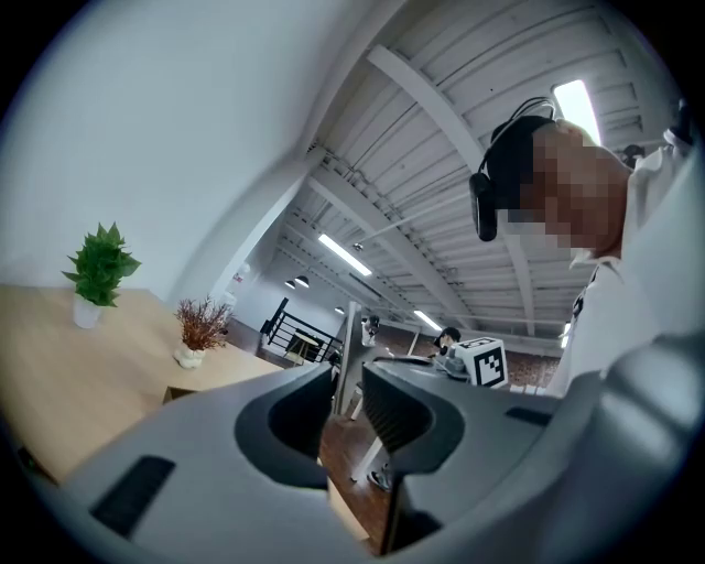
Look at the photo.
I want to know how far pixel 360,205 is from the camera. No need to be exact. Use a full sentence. Pixel 360,205 lies at roughly 225 cm from the camera.
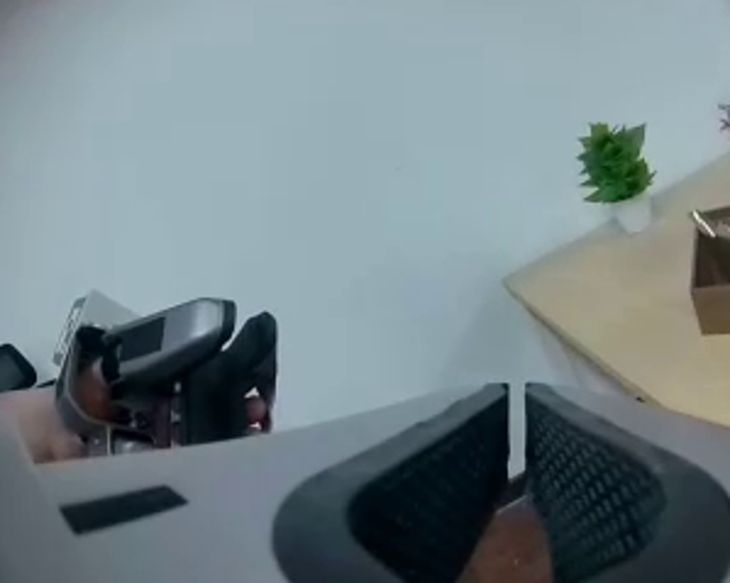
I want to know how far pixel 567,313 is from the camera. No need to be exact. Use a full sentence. Pixel 567,313 lies at roughly 62 cm from the camera.
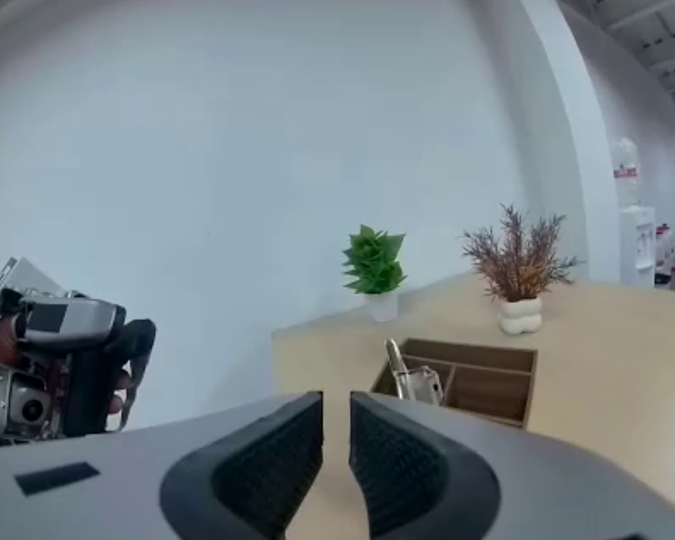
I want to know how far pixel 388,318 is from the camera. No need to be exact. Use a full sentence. Pixel 388,318 lies at roughly 78 cm from the camera.
